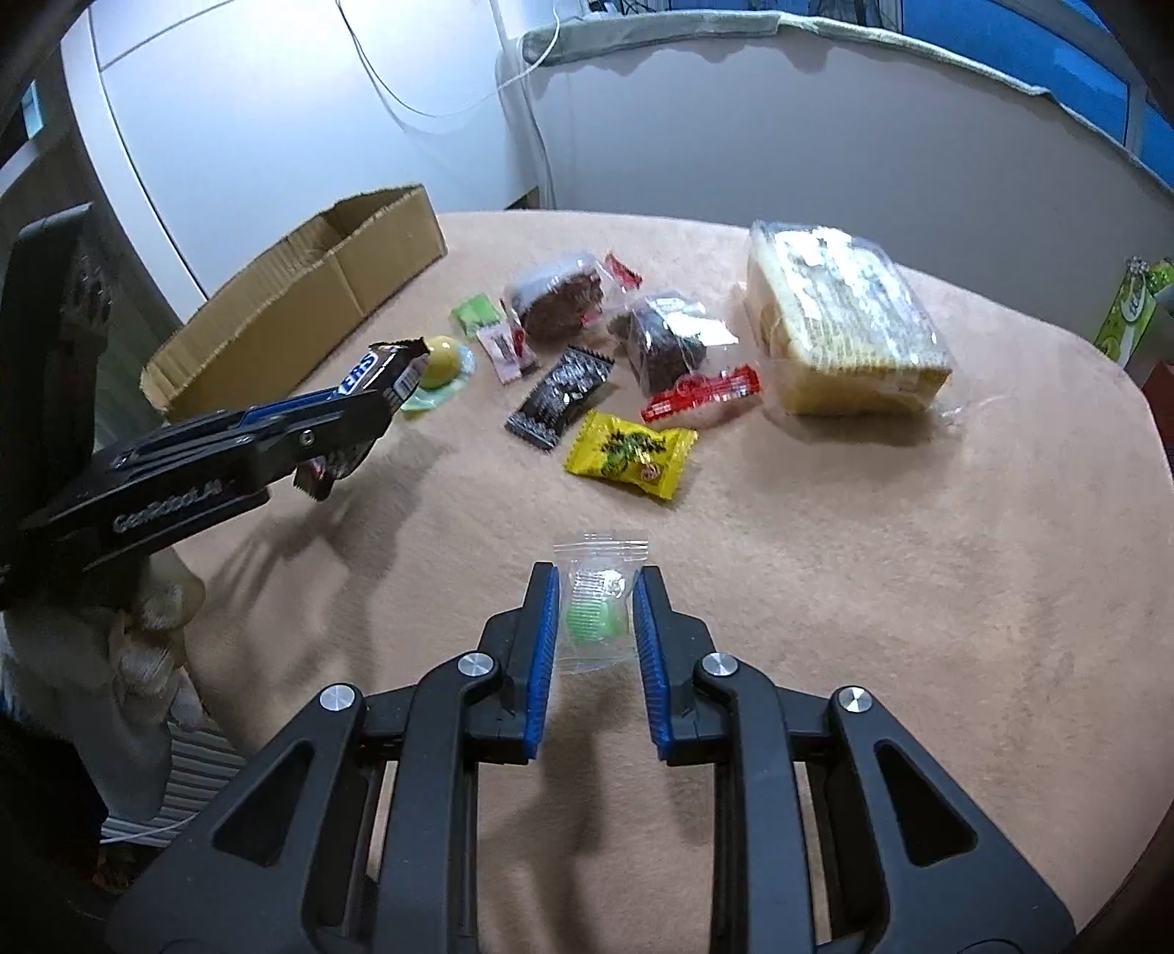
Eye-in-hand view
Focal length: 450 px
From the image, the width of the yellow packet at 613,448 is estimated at 2.4 centimeters.
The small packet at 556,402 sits 19.6 centimeters from the camera.
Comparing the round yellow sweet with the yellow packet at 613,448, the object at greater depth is the round yellow sweet.
